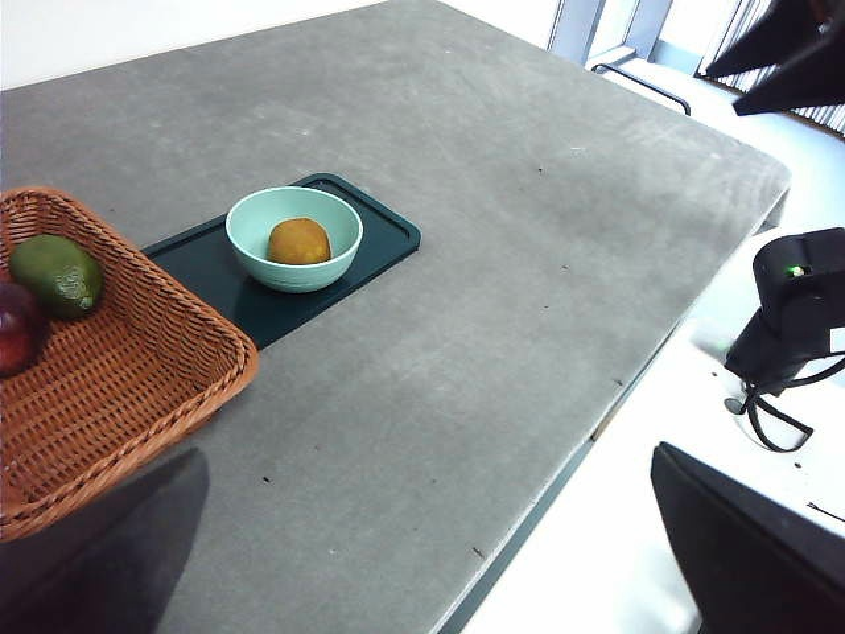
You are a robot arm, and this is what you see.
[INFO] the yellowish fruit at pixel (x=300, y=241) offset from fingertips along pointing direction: 42.8 centimetres
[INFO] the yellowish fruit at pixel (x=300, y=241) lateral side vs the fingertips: Left
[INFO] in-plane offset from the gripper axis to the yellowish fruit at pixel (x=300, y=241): 12.1 centimetres to the left, 5.4 centimetres down
